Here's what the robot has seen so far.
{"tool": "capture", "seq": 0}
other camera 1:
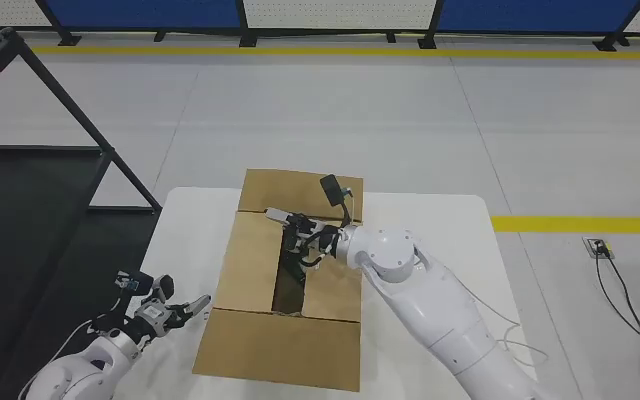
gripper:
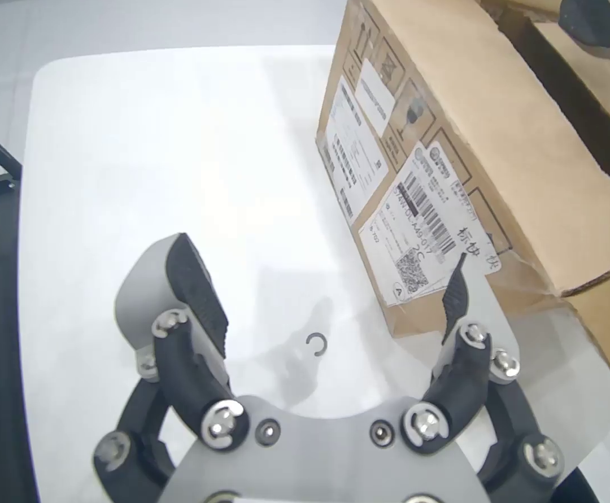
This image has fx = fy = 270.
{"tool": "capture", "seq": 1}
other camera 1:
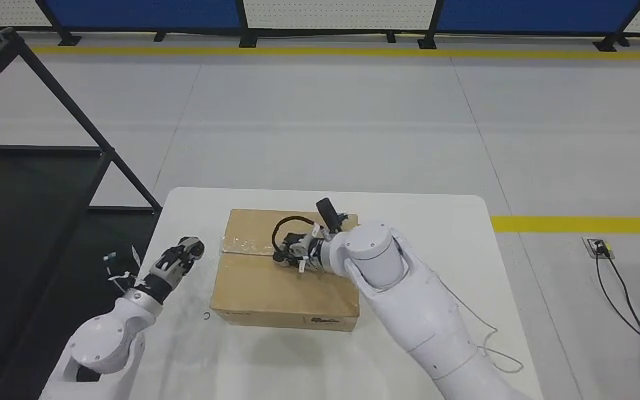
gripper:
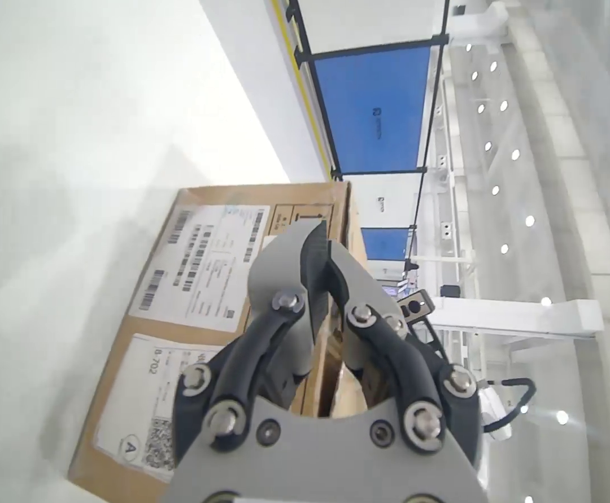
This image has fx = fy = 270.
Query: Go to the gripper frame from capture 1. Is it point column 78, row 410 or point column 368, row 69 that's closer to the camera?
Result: point column 78, row 410
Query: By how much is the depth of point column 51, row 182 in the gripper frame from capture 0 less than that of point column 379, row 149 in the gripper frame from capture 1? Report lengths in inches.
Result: 102.4 in
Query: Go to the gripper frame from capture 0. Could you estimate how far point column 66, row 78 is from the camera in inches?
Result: roughly 11.6 in
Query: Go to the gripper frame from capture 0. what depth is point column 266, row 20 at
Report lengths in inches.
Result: roughly 55.7 in
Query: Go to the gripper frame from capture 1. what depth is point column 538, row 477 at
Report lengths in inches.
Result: roughly 156.8 in
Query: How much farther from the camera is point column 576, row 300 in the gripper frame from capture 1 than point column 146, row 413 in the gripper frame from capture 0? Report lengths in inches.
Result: 129.0 in
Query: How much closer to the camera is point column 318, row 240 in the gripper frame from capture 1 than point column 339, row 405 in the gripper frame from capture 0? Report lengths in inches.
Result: 4.1 in
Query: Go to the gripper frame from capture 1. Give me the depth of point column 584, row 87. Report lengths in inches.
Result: roughly 139.9 in
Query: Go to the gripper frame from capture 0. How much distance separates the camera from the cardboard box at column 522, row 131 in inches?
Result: roughly 5.2 in
